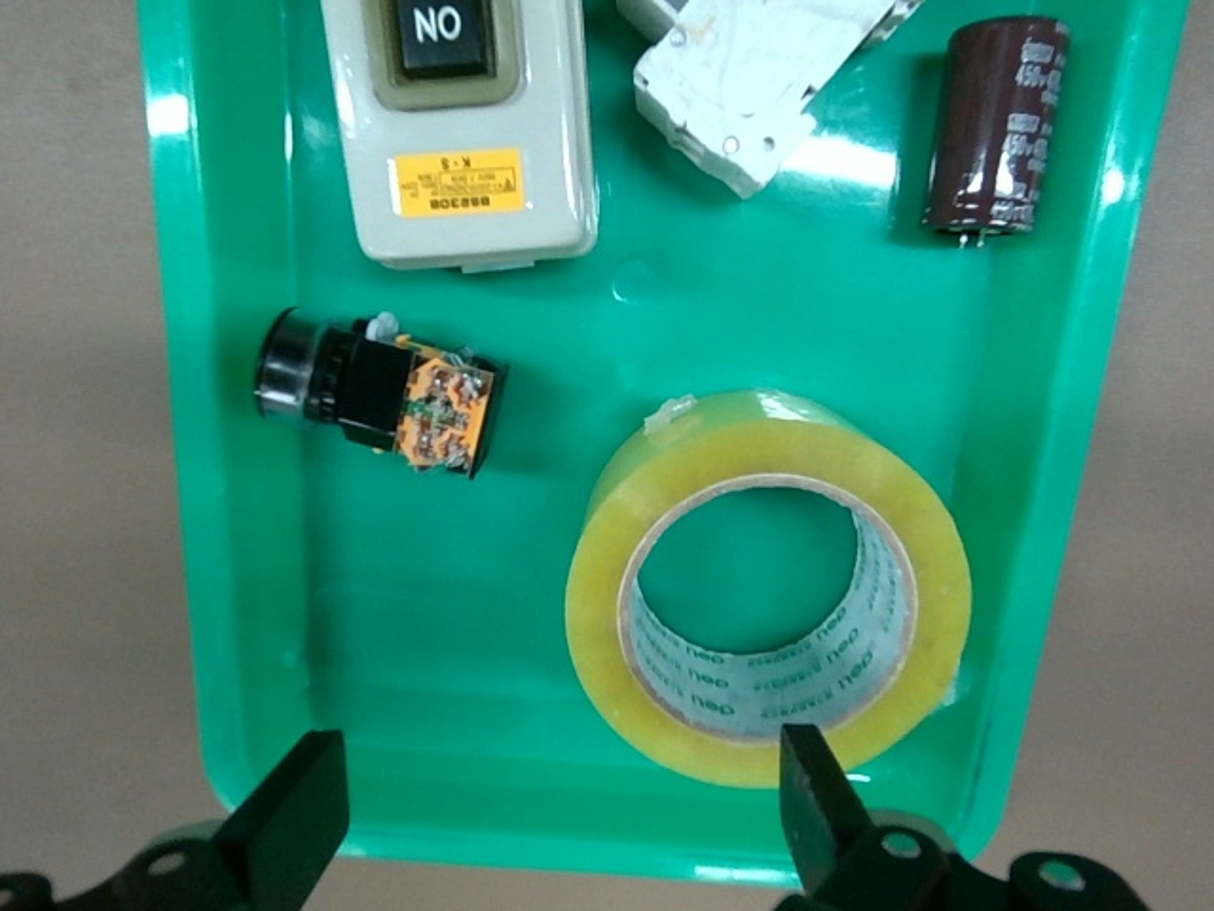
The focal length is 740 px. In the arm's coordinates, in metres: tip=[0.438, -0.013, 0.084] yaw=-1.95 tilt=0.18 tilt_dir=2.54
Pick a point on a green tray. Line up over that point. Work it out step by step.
Green tray: pixel (810, 289)
Spot straight below the gripper: (581, 651)
Gap right in the picture ≈ 0.069 m
Gap up in the picture ≈ 0.094 m
Picture right, in the arm's axes = (cos(yaw), sin(yaw)) = (cos(-1.95), sin(-1.95)) = (-0.370, -0.929)
Picture up, in the arm's axes = (-sin(yaw), cos(yaw)) = (0.929, -0.370)
Move = gap right × picture right + gap up × picture up = 0.069 × (-0.370, -0.929) + 0.094 × (0.929, -0.370) = (0.062, -0.099) m
Goal = tip + move = (0.438, -0.013) + (0.062, -0.099) = (0.500, -0.112) m
Distance to move = √(0.062² + (-0.099)²) = 0.117 m
Lined up before moving (within 0.02 m)? 0.117 ≥ 0.02, so no
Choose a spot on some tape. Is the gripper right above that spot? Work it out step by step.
Tape: pixel (865, 674)
Spot straight below the gripper: (581, 651)
Gap right in the picture ≈ 0.082 m
Gap up in the picture ≈ -0.014 m
Picture right, in the arm's axes = (cos(yaw), sin(yaw)) = (cos(-1.95), sin(-1.95)) = (-0.370, -0.929)
Picture up, in the arm's axes = (-sin(yaw), cos(yaw)) = (0.929, -0.370)
Move = gap right × picture right + gap up × picture up = 0.082 × (-0.370, -0.929) + (-0.014) × (0.929, -0.370) = (-0.043, -0.071) m
Goal = tip + move = (0.438, -0.013) + (-0.043, -0.071) = (0.395, -0.084) m
Distance to move = √((-0.043)² + (-0.071)²) = 0.083 m
Lined up (within 0.02 m)? 0.083 ≥ 0.02, so no
